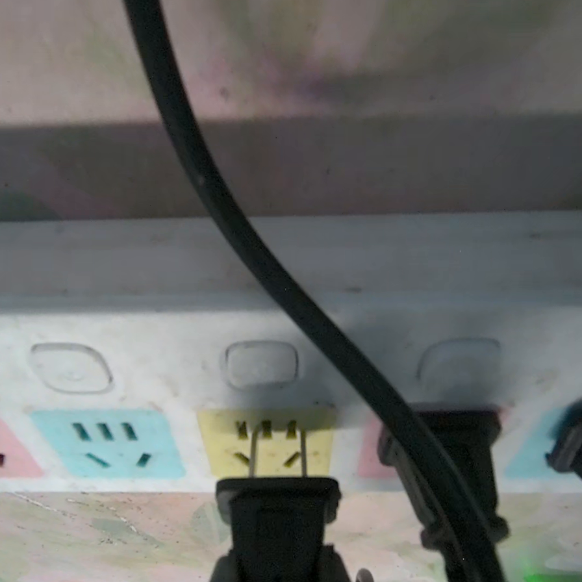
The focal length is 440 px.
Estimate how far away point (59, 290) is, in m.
0.083
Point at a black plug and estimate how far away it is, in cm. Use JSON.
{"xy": [277, 504], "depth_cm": 8.9}
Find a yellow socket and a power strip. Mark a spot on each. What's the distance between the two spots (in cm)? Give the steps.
Yellow socket: pixel (218, 451), depth ~ 10.9 cm
Power strip: pixel (111, 309), depth ~ 8.2 cm
Gap across the image ~ 3.6 cm
Depth gap = 10.9 - 8.2 = 2.7 cm
Straight-line distance = sqrt(gap across the image**2 + depth gap**2) = sqrt(3.6**2 + 2.7**2) = 4.5 cm
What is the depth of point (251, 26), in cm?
7.9
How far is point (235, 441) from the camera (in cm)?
10.6
